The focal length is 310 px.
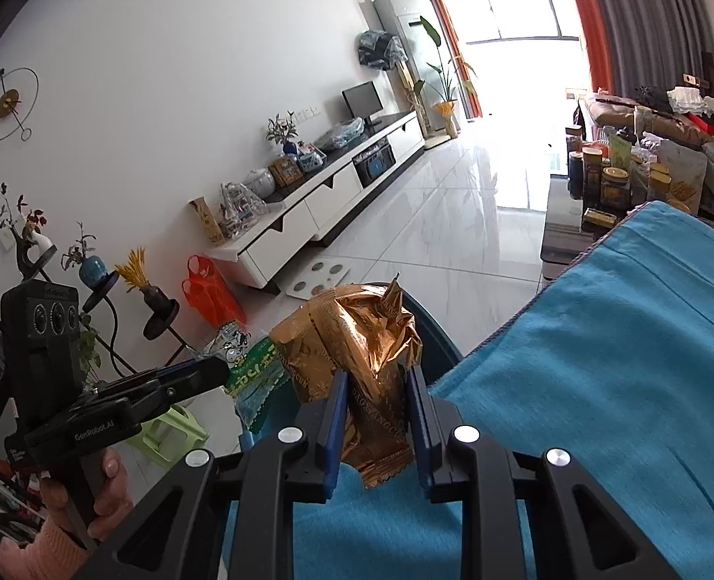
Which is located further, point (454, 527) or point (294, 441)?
point (454, 527)

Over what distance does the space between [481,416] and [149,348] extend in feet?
5.397

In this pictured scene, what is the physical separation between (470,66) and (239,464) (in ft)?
11.637

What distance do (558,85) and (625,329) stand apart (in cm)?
356.7

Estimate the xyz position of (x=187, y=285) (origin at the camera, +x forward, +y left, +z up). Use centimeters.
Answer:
(136.4, 85.0, 3.0)

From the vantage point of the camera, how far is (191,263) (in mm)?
1400

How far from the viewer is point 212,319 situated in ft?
4.524

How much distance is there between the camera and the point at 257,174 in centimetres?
161.4

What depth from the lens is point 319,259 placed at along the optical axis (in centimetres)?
168.8

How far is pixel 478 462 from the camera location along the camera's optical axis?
2.36 inches

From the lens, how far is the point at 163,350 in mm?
1357

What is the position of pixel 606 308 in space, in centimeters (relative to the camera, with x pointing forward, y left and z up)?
(13.7, -14.8, -1.0)

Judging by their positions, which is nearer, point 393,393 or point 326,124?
point 393,393

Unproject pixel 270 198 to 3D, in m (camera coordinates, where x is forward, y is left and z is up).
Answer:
(1.615, 0.486, 0.514)

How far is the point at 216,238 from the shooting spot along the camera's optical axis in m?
1.457

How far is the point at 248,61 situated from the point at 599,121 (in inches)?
87.02

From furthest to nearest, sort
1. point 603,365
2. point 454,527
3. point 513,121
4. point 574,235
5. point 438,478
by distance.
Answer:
point 513,121 > point 574,235 > point 603,365 > point 454,527 > point 438,478

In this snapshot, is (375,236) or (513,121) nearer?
(375,236)

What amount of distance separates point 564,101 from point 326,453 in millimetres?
3711

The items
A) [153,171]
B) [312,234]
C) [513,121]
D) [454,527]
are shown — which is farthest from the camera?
[513,121]

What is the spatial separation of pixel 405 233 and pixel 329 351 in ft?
5.017

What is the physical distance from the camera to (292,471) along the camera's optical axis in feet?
0.217

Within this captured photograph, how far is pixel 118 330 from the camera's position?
115.8cm
